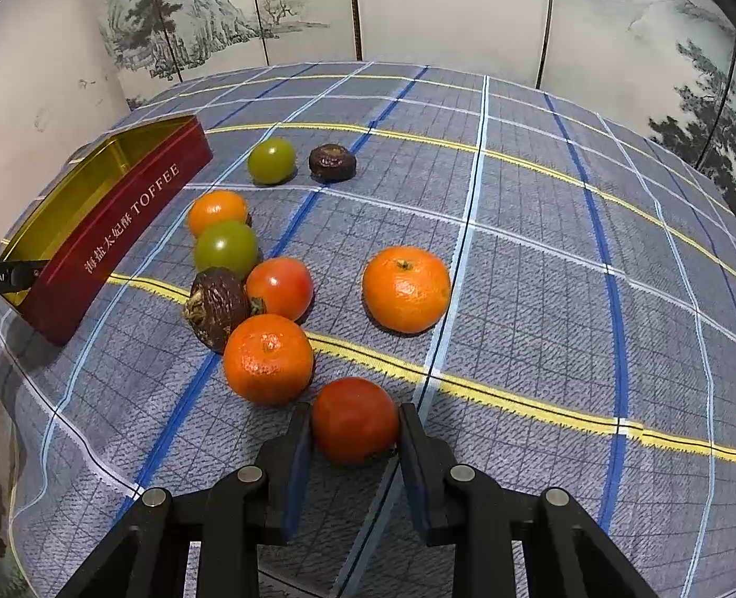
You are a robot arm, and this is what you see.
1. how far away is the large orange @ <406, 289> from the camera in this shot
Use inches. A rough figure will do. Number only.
5
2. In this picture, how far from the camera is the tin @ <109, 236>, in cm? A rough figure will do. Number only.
18
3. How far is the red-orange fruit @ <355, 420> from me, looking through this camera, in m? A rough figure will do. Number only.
0.10
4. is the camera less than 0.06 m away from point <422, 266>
no
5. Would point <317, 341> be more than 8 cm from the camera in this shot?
yes
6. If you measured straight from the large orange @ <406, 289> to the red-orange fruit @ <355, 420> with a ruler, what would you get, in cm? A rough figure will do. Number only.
6
